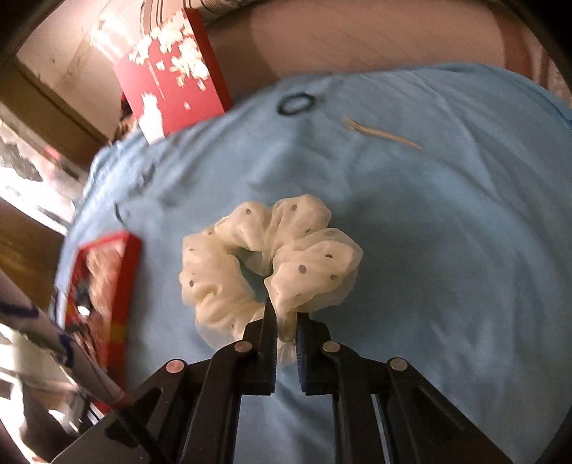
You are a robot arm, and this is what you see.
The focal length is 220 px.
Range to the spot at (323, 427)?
0.118 meters.
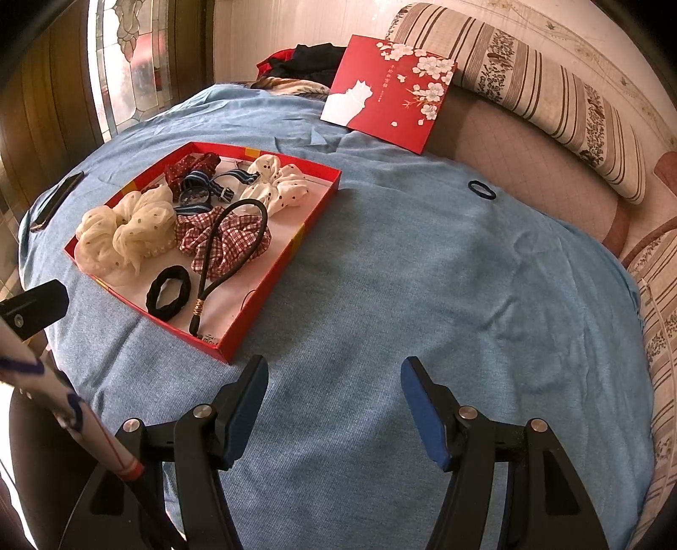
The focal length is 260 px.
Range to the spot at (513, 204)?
0.407 meters.
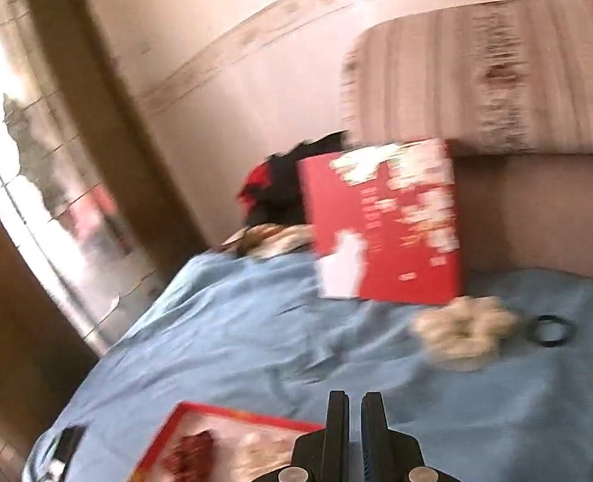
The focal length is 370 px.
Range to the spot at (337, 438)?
0.086 meters.
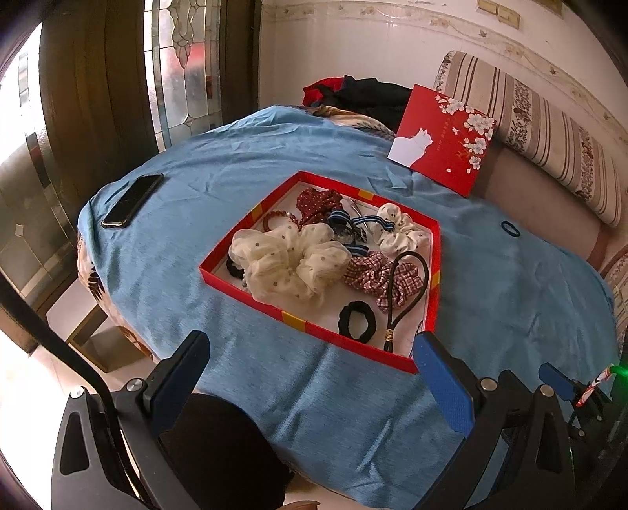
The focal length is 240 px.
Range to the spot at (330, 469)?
0.160 meters.
